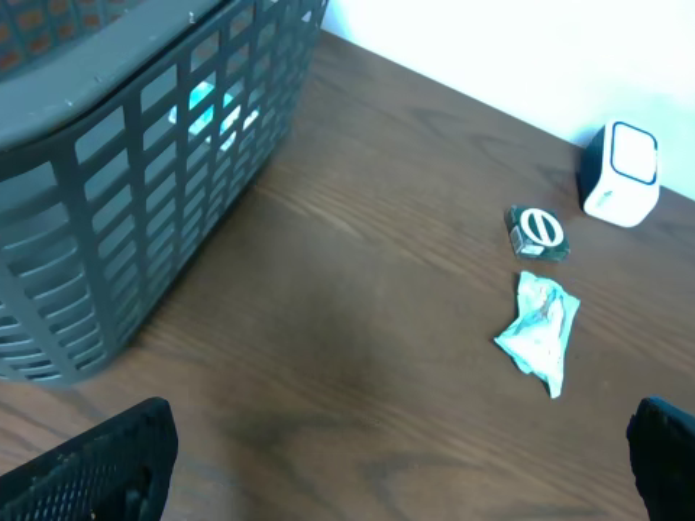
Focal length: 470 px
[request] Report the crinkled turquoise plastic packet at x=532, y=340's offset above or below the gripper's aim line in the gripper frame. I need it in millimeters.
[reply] down by 190 mm
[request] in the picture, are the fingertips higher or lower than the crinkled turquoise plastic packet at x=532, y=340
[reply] lower
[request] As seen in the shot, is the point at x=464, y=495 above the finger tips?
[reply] no
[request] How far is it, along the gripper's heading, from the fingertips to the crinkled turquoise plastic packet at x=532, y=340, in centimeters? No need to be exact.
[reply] approx. 30 cm
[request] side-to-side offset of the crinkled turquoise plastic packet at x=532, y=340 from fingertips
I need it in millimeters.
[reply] right by 125 mm
